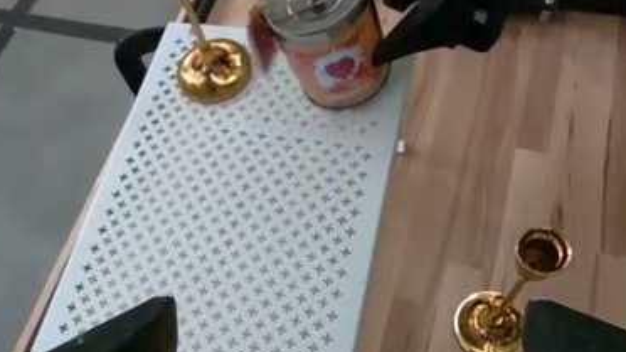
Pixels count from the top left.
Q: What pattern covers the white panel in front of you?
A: It is covered in rows of small cross-shaped marks.
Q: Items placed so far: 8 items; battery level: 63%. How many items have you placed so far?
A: I have placed 8 items so far.
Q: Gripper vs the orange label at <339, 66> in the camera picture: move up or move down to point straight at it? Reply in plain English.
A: In the wrist camera frame, the gripper points at the orange label at <339, 66> by going up.
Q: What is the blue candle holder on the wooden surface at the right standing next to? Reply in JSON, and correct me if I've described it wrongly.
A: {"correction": "The candle holder on the right is gold, not blue.", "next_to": "a black gripper finger"}
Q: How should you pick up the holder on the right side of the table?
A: Gently by its stem, keeping it upright.
